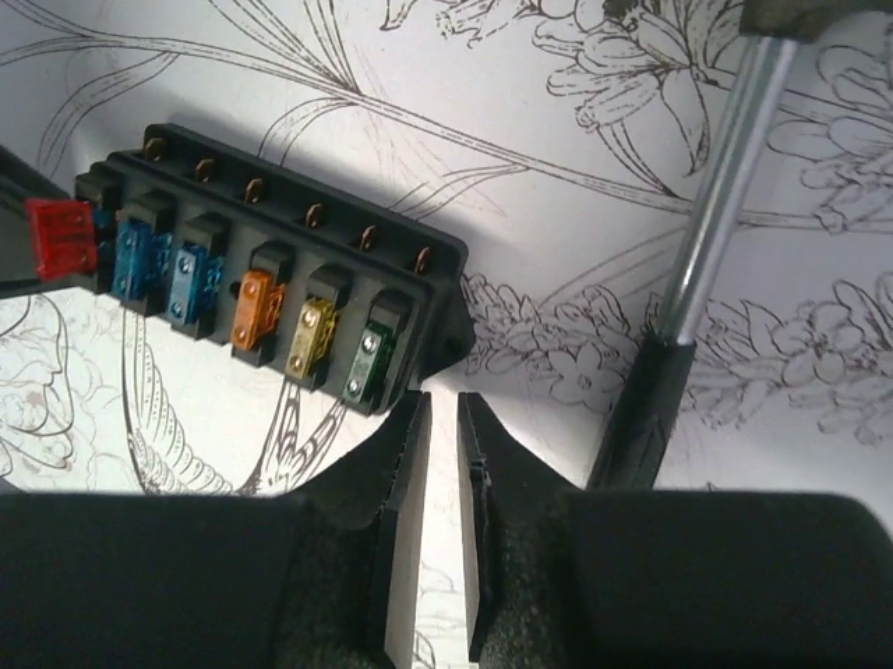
the fuse box near (327, 289) length estimate:
0.107 m
the fuse box near (327, 289) - width:
0.050 m
the red fuse near (63, 236) distance from viewpoint:
0.130 m
